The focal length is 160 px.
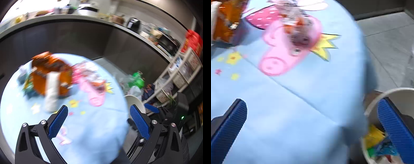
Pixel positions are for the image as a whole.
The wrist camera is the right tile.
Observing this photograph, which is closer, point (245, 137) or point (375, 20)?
point (245, 137)

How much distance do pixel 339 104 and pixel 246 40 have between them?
205 millimetres

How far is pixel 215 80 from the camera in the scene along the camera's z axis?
0.750 ft

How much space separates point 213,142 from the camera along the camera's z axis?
0.224 ft

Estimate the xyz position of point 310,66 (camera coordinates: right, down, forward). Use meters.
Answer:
(-0.003, -0.021, 0.230)

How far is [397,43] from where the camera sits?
103.2 centimetres

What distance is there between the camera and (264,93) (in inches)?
8.30

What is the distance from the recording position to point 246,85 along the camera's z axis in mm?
220

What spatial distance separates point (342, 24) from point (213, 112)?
0.261 m

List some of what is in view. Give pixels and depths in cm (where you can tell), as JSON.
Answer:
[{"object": "crumpled clear wrapper", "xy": [294, 18]}, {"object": "round table", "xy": [286, 115], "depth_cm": 19.0}, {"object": "orange snack bag", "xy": [220, 10], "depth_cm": 24.1}]

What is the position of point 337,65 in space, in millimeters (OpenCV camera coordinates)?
(36, -23, 227)

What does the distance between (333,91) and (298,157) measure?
91mm

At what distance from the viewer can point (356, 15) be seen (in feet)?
3.781

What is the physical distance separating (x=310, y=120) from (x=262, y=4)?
0.317 m

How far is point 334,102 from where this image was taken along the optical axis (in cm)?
19.6

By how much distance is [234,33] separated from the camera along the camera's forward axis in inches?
10.07

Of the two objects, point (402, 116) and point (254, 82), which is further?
point (254, 82)
